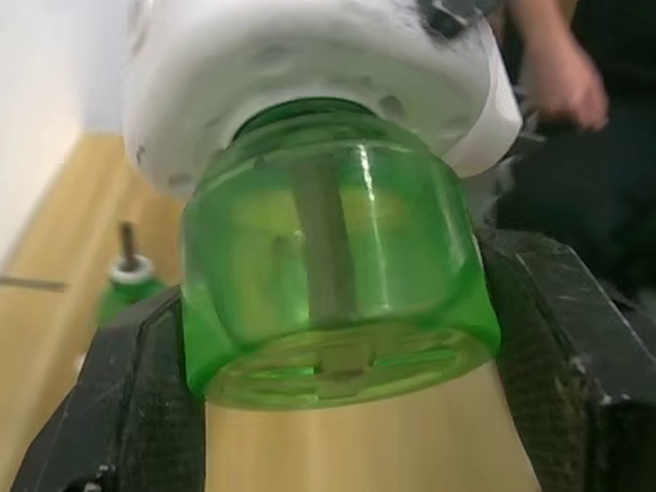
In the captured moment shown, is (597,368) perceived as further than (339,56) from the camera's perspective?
No

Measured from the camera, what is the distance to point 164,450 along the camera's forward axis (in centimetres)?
7.3

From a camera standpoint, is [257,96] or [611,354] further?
[257,96]

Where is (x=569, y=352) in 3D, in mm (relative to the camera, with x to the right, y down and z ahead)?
(24, 11, 67)

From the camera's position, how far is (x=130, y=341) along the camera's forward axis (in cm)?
7.7

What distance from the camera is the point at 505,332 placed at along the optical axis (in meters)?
0.09

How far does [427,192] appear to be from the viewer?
0.08 m

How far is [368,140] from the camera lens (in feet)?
0.27

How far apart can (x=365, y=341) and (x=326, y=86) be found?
35 millimetres

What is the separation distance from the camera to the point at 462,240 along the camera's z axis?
3.26 inches

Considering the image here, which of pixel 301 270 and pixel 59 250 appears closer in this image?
pixel 301 270

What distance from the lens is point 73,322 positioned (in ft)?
1.28

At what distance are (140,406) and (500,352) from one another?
1.83 inches

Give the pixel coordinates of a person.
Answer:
(562,59)

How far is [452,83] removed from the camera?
93 millimetres

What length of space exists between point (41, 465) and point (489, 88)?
0.08m

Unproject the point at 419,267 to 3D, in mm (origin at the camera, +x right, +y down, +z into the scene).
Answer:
(11, 3, 78)
